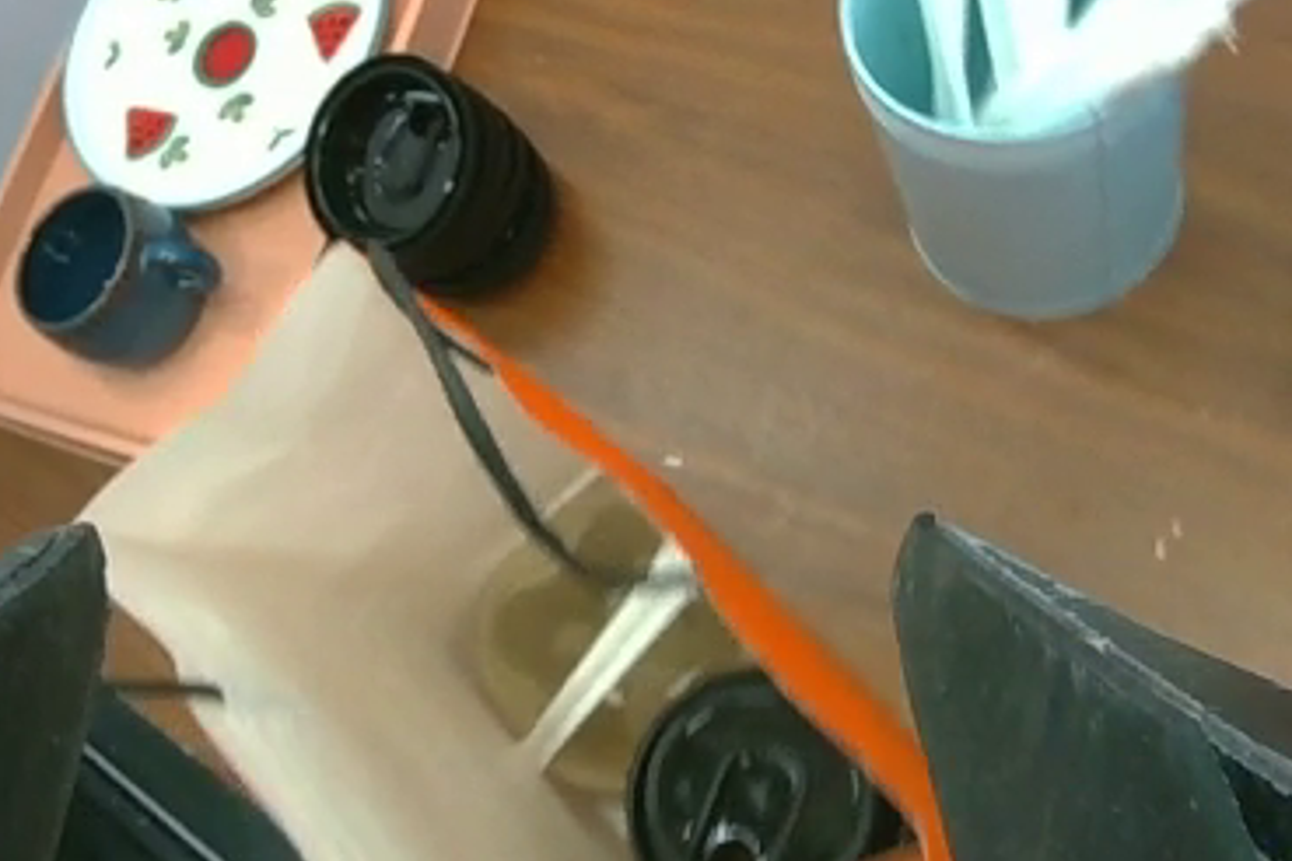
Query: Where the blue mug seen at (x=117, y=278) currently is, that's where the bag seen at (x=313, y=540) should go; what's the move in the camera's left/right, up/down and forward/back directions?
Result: 12.4 cm to the left / 9.9 cm up / 22.4 cm forward.
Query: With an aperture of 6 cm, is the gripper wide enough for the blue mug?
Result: Nope.
